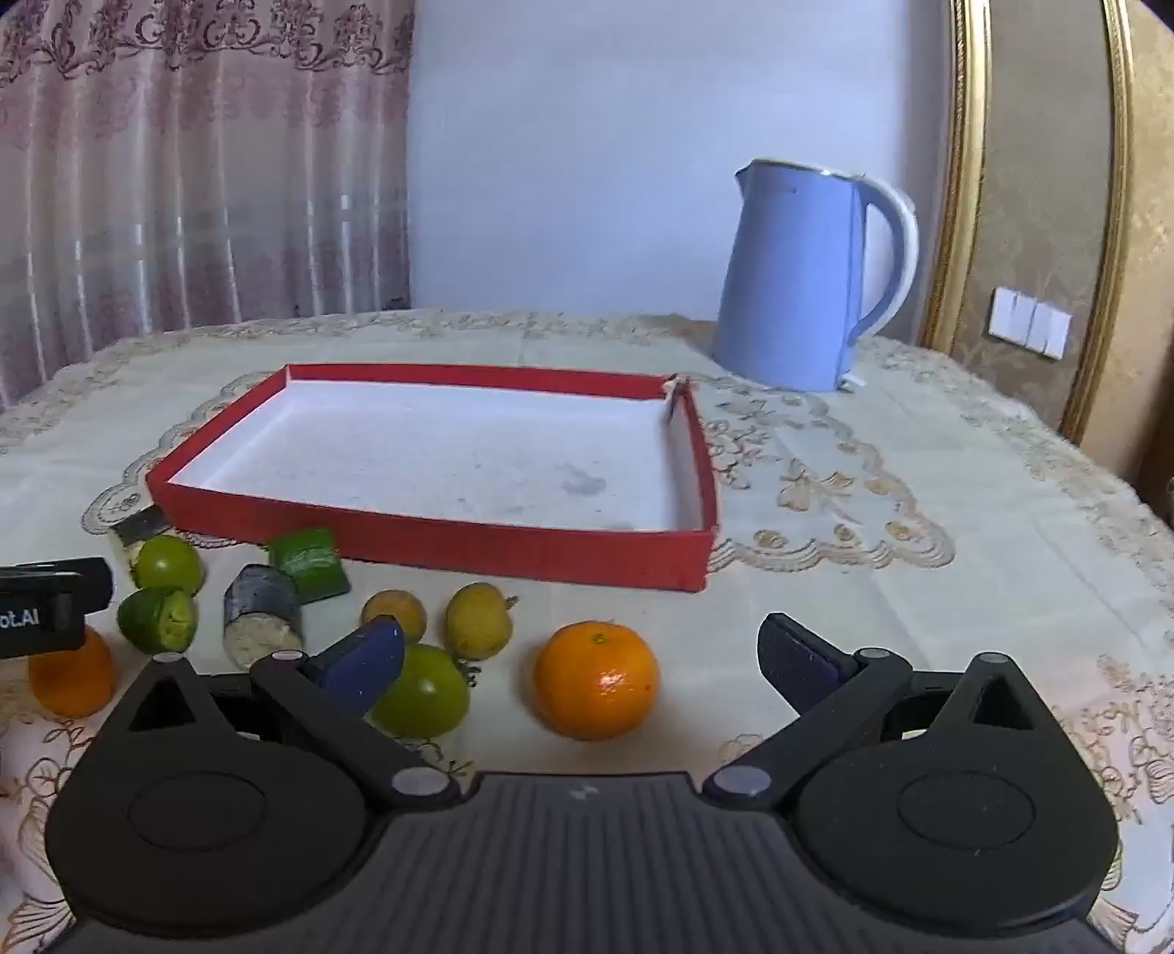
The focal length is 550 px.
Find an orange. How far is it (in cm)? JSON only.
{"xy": [596, 677], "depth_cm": 16.4}
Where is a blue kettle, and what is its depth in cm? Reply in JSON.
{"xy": [789, 319], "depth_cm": 47.5}
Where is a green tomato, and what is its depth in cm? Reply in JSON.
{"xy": [169, 561], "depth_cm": 19.5}
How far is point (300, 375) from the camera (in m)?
0.383
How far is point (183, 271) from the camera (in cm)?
78.1
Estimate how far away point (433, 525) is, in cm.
22.7
